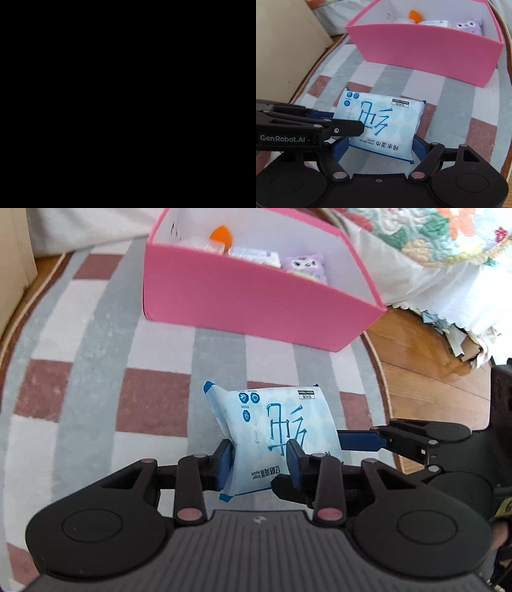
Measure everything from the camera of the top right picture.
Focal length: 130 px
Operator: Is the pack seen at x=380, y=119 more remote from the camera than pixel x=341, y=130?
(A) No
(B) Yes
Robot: (B) Yes
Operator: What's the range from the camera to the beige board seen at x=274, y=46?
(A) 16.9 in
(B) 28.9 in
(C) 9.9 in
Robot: (C) 9.9 in
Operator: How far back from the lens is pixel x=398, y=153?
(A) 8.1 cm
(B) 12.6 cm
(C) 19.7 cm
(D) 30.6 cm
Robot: (B) 12.6 cm
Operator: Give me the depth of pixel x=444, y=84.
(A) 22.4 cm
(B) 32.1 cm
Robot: (A) 22.4 cm
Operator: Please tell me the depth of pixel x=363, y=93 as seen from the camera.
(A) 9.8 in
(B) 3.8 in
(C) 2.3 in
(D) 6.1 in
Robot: (D) 6.1 in
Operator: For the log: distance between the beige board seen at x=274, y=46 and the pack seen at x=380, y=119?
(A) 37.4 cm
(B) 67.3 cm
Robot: (A) 37.4 cm
